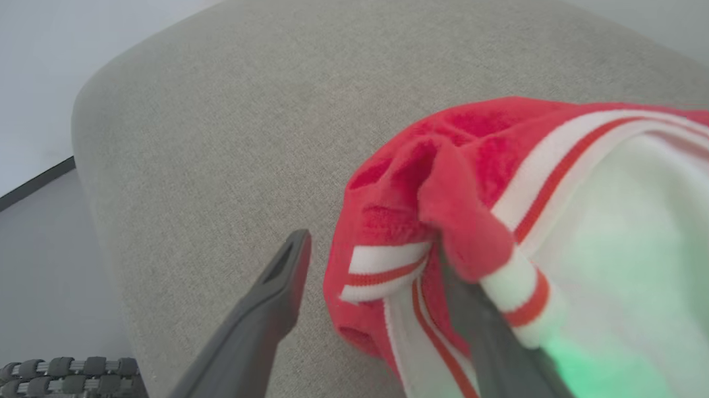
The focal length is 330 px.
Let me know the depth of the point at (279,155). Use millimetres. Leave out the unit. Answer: 248
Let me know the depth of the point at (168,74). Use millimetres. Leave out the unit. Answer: 352
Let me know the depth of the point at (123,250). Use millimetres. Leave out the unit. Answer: 254
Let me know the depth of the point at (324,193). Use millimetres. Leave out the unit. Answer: 219
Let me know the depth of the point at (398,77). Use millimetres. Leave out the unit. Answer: 268
